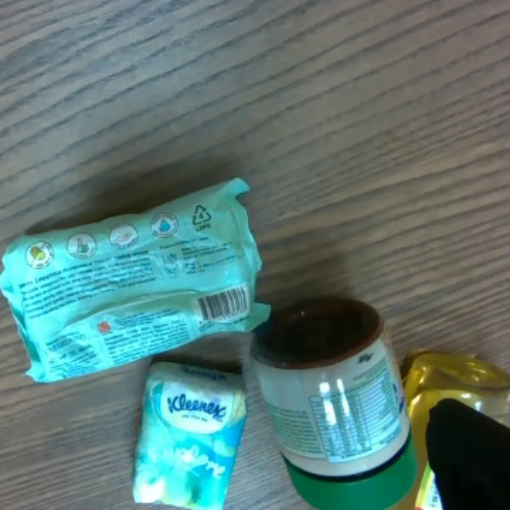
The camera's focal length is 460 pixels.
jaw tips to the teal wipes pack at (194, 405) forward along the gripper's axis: 10.7 cm
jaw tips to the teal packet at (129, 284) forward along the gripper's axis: 12.1 cm
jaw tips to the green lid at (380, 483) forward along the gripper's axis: 7.4 cm
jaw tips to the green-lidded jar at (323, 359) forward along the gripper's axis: 8.7 cm
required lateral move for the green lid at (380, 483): right
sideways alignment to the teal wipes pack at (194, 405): left by 0.8 cm
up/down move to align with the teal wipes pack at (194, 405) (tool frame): down by 9.5 cm
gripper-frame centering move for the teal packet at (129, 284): left by 3.8 cm, down by 3.3 cm
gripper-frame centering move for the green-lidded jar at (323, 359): right by 4.8 cm, down by 5.0 cm
